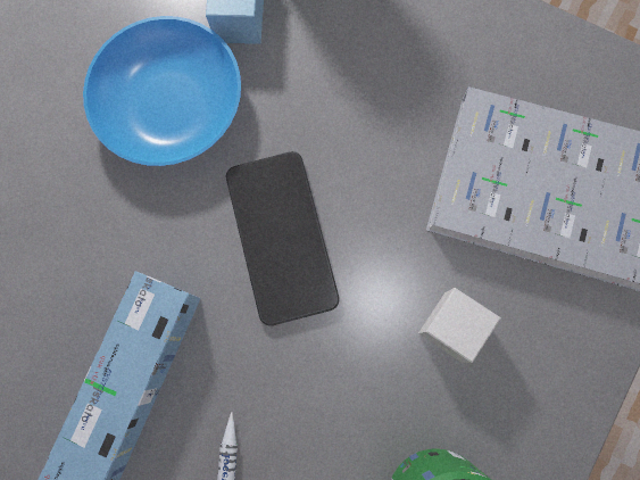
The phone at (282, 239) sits 19 inches from the camera.
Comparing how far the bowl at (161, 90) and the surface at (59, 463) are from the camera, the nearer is the surface at (59, 463).
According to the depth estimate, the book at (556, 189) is 18 inches from the camera.
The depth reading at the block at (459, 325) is 17 inches.
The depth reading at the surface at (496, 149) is 19 inches.
